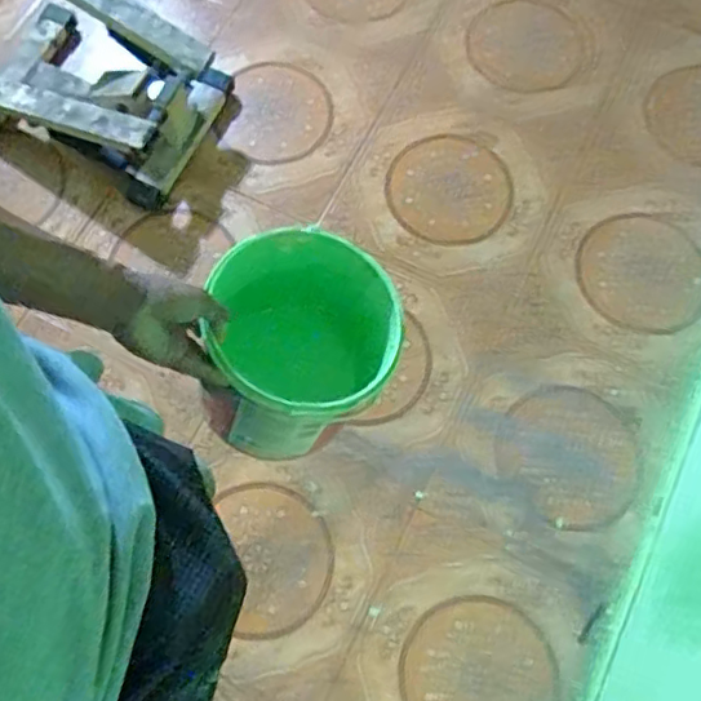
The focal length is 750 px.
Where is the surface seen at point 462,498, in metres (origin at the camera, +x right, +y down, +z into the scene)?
(0.191, 0.254, 1.302)

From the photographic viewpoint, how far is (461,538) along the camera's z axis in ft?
4.208

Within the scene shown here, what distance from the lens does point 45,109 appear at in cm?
143.2

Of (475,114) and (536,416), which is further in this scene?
(475,114)

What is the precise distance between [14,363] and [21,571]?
9.7 centimetres

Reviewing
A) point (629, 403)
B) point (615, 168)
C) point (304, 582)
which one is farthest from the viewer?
point (615, 168)

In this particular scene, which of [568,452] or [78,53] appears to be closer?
[568,452]

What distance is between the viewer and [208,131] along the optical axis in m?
1.580

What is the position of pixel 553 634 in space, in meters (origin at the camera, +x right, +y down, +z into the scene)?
(0.326, 0.459, 1.242)

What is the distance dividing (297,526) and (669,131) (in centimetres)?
108.7

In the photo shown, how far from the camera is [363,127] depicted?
5.144 feet

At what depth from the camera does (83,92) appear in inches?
59.23

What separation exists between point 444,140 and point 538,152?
190 millimetres

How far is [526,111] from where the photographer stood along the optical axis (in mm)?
1572

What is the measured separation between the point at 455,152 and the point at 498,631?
0.913 meters

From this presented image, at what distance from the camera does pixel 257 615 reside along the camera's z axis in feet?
4.052

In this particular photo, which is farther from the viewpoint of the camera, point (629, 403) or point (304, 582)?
point (629, 403)

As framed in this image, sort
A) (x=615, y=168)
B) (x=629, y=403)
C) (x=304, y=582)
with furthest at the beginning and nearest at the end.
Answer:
(x=615, y=168) → (x=629, y=403) → (x=304, y=582)

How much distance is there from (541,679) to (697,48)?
51.89 inches

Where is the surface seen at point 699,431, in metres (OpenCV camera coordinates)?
(0.593, 0.139, 1.326)

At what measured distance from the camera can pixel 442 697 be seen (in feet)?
3.949

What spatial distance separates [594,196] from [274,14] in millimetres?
800

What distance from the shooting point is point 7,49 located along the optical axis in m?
1.521
